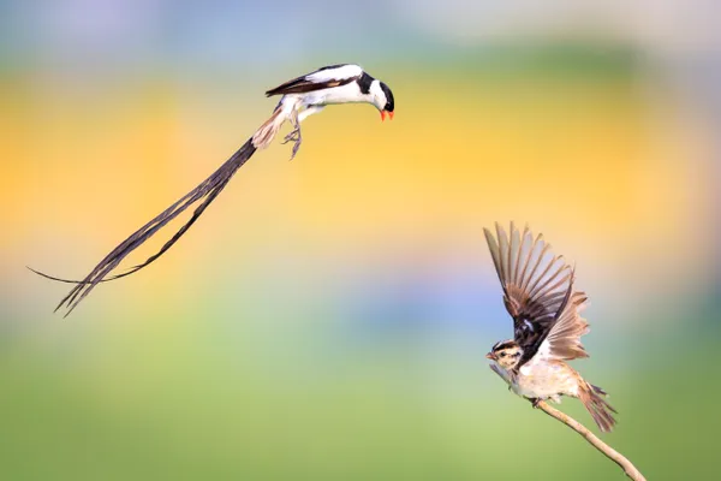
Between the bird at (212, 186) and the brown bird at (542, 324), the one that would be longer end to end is the bird.
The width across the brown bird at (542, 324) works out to nine centimetres.
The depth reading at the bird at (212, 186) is one hundred four centimetres.
